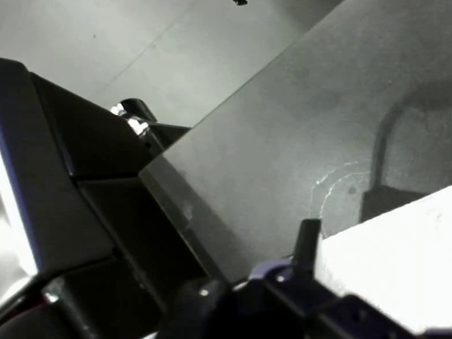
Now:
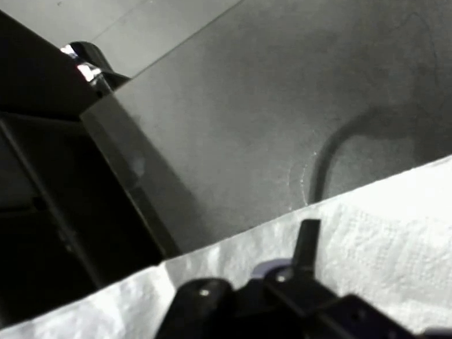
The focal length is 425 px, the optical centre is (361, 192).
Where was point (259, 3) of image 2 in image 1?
[274, 71]
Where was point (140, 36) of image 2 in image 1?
[172, 59]
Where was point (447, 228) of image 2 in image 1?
[445, 250]
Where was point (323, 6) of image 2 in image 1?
[327, 70]
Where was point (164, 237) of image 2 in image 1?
[211, 267]
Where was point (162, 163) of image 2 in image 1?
[206, 208]
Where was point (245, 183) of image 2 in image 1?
[274, 221]
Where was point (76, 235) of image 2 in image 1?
[146, 275]
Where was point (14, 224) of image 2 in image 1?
[102, 273]
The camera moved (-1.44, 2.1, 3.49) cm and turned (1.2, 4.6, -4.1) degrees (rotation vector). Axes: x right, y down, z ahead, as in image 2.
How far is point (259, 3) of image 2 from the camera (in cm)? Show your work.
In image 1: (274, 71)
Lens distortion: small
With the camera's turn undone = (274, 71) rotated by (-1.2, -4.6, 4.1) degrees = (247, 71)
Parallax in y = 71 − 3 = 68 px
Pixels from centre = 71 − 192 = -121 px
Depth = (focal length × move down − pixels from centre × move ahead) ÷ parallax = (425 × 2.1 − (-121) × 3.49) ÷ 68 = (892.5 − (-422.29)) ÷ 68 = 1314.79 ÷ 68 = 19.3 cm
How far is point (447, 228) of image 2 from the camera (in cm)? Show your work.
In image 1: (445, 250)
Lens distortion: small
With the camera's turn undone = (445, 250) rotated by (-1.2, -4.6, 4.1) degrees = (406, 263)
Parallax in x = 406 − 447 = -41 px
Pixels from centre = 406 − 361 = 45 px
Depth = (focal length × move right − pixels from centre × move ahead) ÷ parallax = (425 × (-1.44) − 45 × 3.49) ÷ (-41) = (-612 − 157.05) ÷ (-41) = -769.05 ÷ (-41) = 18.8 cm
